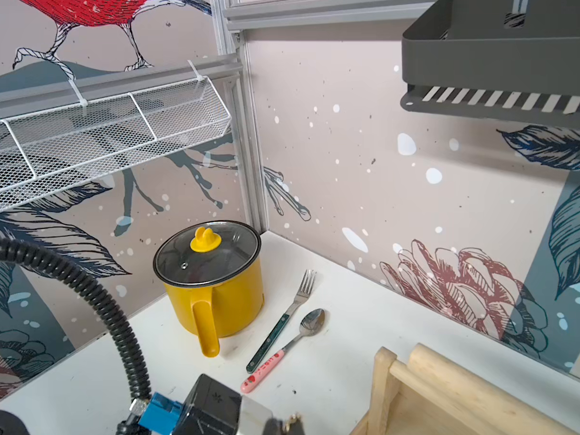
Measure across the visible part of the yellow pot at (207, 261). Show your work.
Actual size ≈ 14.5 cm
Edges: (172, 306), (259, 263)
Size in pixels = √((259 - 172)² + (306 - 263)²) = 97 px
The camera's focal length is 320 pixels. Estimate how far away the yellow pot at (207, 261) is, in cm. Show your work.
Distance = focal length × actual size / size in pixels = 320 × 14.5 / 97 = 47.8 cm
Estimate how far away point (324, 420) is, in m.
0.417
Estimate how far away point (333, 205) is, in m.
0.648
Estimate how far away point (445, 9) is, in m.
0.331
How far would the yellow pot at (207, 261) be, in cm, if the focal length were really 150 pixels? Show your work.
Distance = focal length × actual size / size in pixels = 150 × 14.5 / 97 = 22.4 cm
